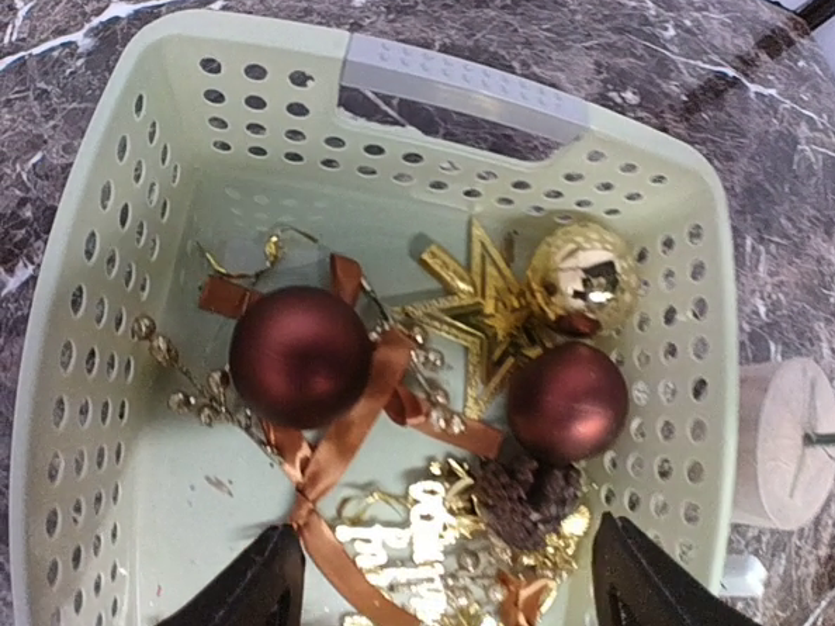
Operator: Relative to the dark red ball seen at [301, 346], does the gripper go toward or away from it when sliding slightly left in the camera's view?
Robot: toward
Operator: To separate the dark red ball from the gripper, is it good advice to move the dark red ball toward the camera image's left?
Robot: yes
